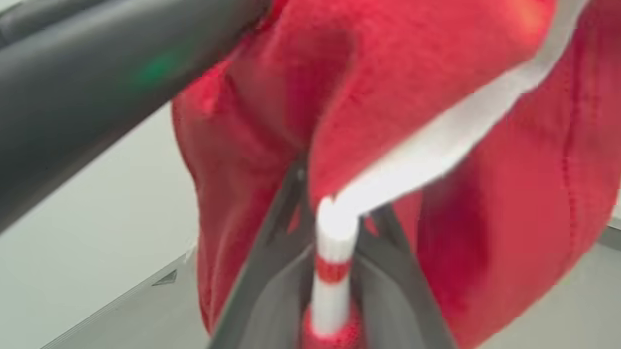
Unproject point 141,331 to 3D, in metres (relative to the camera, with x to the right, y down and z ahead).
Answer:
(-0.307, 0.286, 0.886)

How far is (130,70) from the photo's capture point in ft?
0.291

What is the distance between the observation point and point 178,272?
966 millimetres

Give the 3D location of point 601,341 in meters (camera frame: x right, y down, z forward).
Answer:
(0.440, 0.252, 0.720)

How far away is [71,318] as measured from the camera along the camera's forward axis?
0.769m

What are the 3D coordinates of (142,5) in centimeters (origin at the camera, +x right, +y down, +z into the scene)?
(-3.0, -3.1, 8.8)

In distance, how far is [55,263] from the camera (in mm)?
726

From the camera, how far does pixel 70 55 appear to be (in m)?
0.087

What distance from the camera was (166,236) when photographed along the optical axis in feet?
2.762

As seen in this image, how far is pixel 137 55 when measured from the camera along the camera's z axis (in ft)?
0.290

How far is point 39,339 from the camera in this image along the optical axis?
0.746m

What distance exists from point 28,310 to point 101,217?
171 millimetres

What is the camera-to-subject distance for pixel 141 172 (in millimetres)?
778
